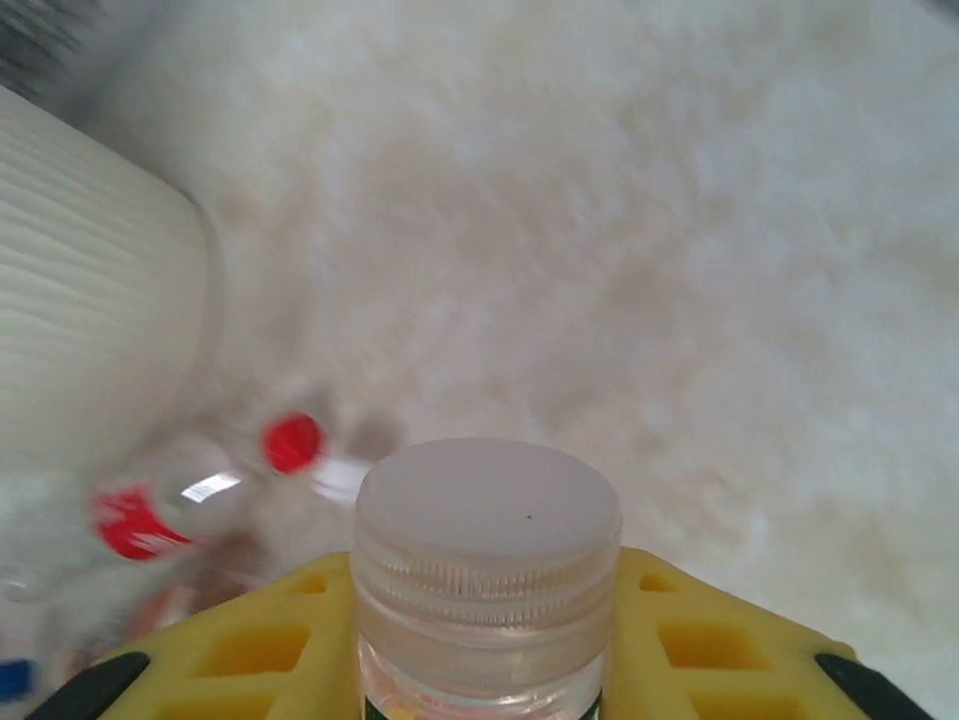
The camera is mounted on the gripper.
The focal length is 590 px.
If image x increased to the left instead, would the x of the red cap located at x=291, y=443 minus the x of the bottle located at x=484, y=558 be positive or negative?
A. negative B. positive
B.
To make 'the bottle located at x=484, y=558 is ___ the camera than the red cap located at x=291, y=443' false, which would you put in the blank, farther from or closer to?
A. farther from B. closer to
A.
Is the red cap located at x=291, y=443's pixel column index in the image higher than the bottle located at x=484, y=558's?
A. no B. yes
A.
